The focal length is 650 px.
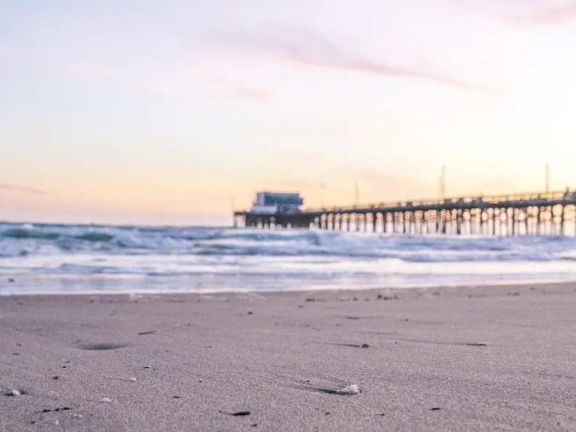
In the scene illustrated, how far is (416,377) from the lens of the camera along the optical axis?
3.09 metres

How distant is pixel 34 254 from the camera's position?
18.8m

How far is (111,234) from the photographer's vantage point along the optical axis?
1183 inches

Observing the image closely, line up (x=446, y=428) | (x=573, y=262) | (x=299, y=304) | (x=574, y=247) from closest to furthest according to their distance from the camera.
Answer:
(x=446, y=428)
(x=299, y=304)
(x=573, y=262)
(x=574, y=247)

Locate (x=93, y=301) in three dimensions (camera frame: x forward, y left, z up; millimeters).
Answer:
(7374, 2205, -966)

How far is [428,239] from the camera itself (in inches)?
1316

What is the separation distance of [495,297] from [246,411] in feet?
21.0

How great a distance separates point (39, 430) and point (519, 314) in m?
4.84

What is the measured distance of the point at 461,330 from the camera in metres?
4.95

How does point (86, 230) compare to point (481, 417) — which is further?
point (86, 230)

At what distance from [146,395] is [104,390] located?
0.22m

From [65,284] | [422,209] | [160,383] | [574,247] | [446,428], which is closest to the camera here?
[446,428]

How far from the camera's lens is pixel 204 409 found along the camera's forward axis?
248 centimetres

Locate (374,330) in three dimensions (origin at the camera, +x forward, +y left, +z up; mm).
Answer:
(4945, -650, -868)

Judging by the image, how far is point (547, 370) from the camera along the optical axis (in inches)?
128

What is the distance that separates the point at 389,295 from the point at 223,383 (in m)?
5.82

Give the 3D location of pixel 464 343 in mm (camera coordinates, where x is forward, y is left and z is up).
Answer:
(4243, -1144, -823)

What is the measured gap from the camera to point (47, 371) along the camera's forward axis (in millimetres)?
3249

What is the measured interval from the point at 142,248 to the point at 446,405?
21.7 metres

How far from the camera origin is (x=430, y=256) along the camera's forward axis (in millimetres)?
20456

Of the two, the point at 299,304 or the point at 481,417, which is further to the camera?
the point at 299,304

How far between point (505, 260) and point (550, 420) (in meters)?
18.3

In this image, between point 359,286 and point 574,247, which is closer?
point 359,286
